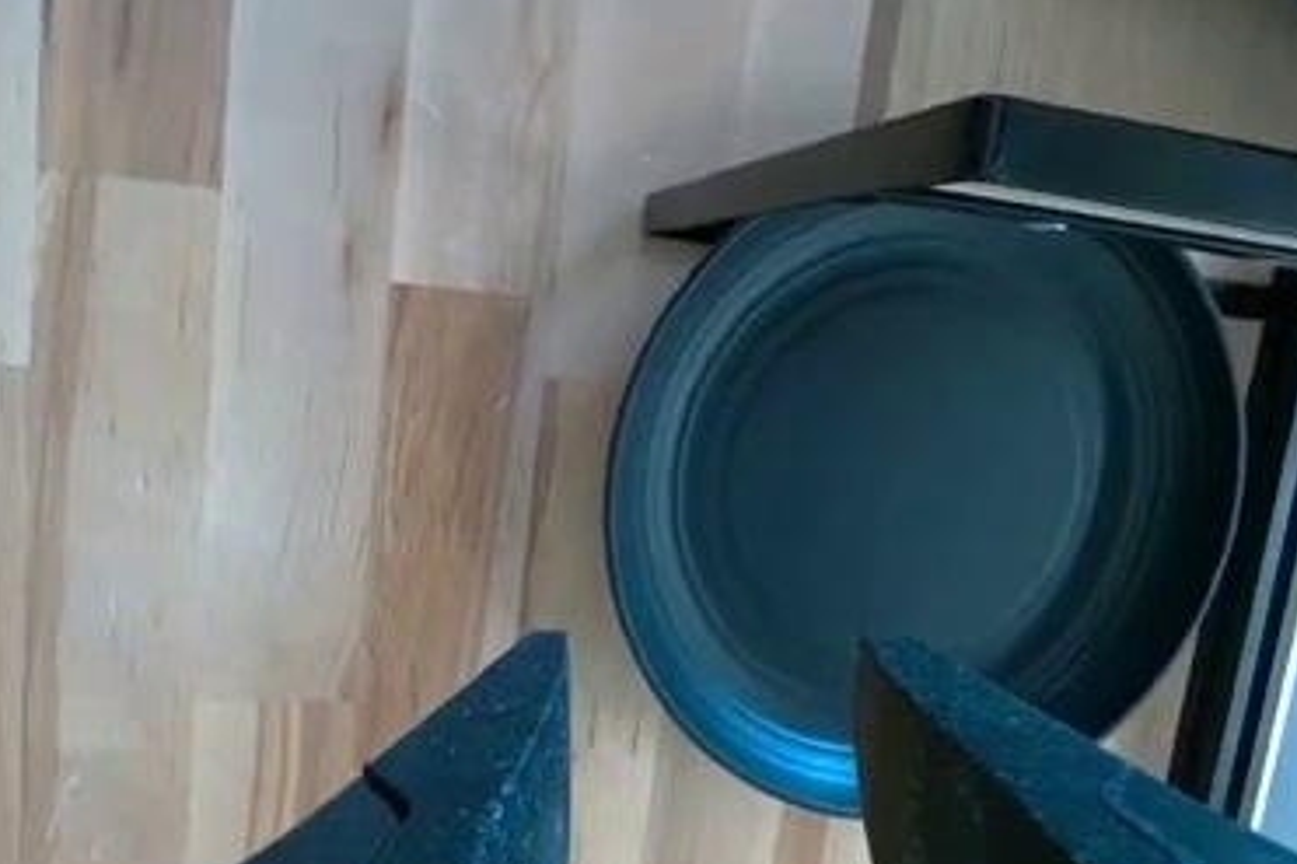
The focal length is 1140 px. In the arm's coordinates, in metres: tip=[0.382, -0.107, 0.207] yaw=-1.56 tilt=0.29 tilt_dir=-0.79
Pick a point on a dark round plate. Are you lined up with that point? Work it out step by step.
Dark round plate: pixel (924, 449)
Spot straight below the gripper: (491, 433)
Gap right in the image ≈ 0.131 m
Gap up in the image ≈ -0.007 m
Image right, in the arm's axes = (cos(yaw), sin(yaw)) = (cos(-1.56), sin(-1.56)) = (0.011, -1.000)
Image up, in the arm's axes = (-sin(yaw), cos(yaw)) = (1.000, 0.011)
Move = gap right * image right + gap up * image up = 0.131 * (0.011, -1.000) + (-0.007) * (1.000, 0.011) = (-0.006, -0.131) m
New position = tip + move = (0.382, -0.107) + (-0.006, -0.131) = (0.376, -0.238) m
Length of the move = sqrt((-0.006)^2 + (-0.131)^2) = 0.131 m
Lined up (within 0.02 m)? 0.131 >= 0.02, so no
